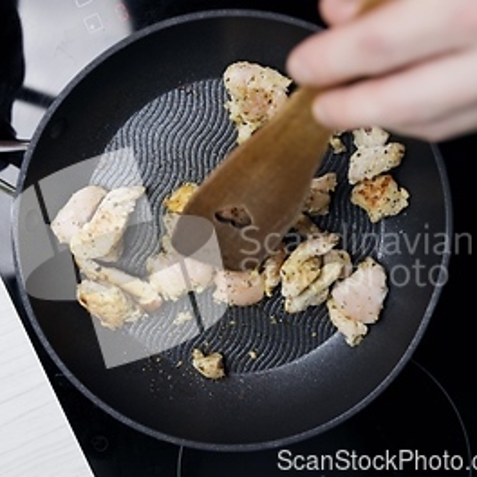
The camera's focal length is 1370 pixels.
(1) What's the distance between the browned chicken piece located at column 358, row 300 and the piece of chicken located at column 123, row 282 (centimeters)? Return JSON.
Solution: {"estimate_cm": 15.1}
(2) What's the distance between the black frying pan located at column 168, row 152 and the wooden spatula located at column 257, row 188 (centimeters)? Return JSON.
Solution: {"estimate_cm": 13.1}
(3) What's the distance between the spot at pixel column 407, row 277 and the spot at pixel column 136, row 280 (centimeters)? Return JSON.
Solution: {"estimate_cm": 17.5}
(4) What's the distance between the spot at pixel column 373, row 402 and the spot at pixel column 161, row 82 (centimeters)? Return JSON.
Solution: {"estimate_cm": 24.9}
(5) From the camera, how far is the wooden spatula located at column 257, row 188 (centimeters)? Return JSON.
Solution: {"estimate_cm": 78.0}
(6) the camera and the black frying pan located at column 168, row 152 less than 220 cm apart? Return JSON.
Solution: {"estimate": true}
